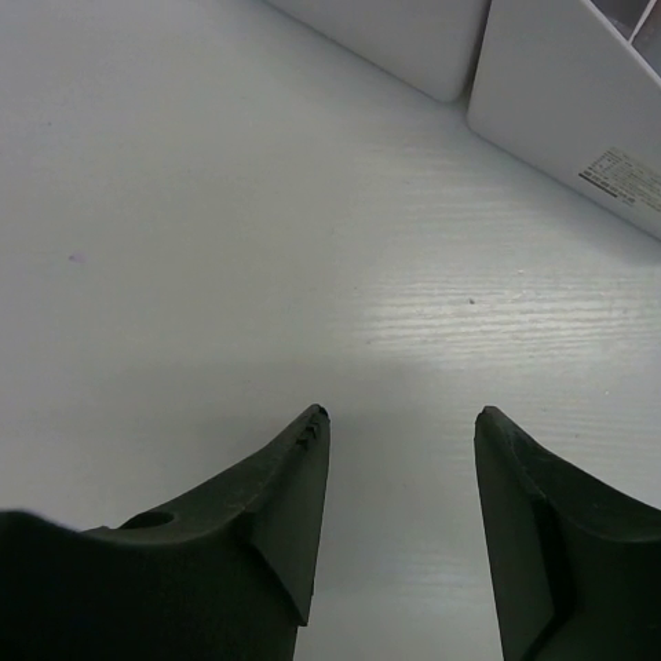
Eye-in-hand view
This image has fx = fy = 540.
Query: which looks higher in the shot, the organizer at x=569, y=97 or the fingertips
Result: the organizer at x=569, y=97
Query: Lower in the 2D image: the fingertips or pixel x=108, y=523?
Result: pixel x=108, y=523
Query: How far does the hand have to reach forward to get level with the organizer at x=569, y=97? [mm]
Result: 121 mm
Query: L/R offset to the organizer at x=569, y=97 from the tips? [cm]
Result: 6.4 cm right
